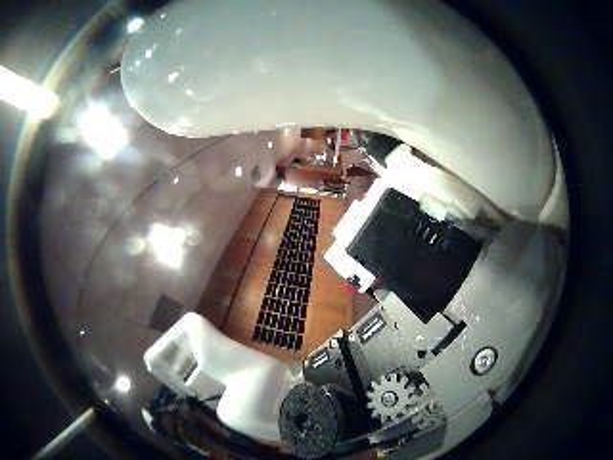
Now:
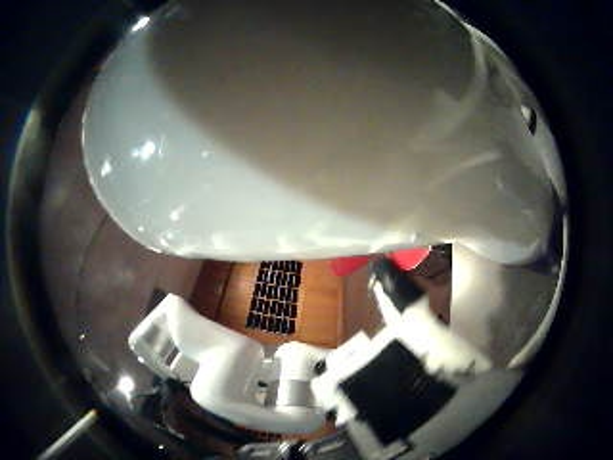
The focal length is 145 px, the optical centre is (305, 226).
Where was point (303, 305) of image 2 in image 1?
[311, 321]
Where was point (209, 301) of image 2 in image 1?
[216, 312]
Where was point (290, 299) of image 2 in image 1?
[298, 315]
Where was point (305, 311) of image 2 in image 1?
[313, 326]
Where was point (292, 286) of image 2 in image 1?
[300, 301]
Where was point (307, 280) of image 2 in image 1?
[316, 295]
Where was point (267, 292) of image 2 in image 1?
[274, 306]
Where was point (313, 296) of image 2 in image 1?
[321, 311]
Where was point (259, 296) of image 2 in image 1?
[267, 309]
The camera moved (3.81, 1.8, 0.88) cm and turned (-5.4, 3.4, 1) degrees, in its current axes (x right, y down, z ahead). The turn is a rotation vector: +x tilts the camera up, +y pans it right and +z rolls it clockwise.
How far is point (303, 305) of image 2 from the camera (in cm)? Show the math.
In image 1: (311, 321)
Lens distortion: too large to triangulate
Depth ≈ 258.7 cm
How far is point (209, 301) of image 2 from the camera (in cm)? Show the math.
In image 1: (216, 312)
Lens distortion: too large to triangulate
Depth ≈ 232.5 cm
